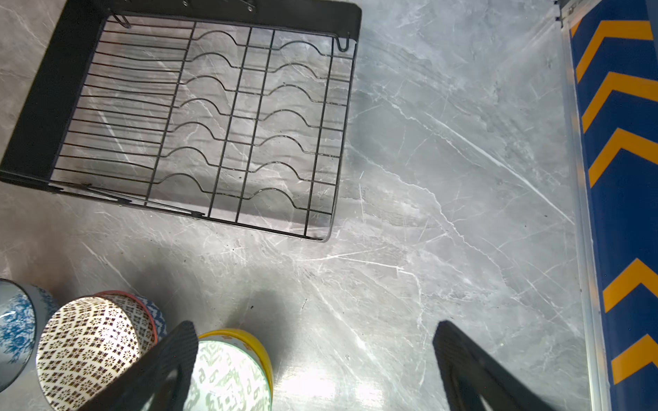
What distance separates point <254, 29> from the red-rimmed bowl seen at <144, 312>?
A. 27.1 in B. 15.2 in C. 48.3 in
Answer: B
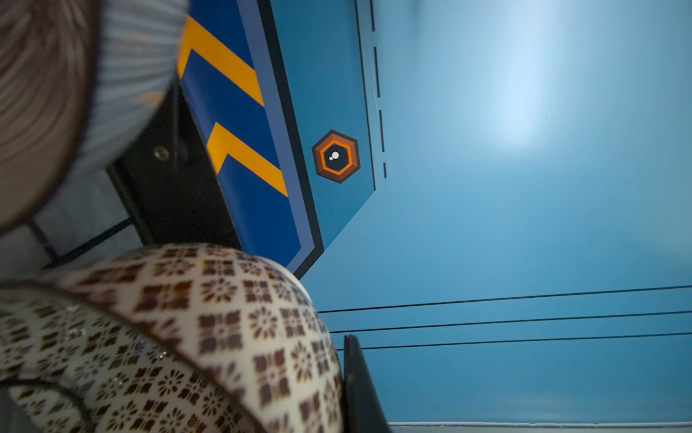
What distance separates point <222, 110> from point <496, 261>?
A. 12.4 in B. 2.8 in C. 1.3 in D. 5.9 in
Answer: A
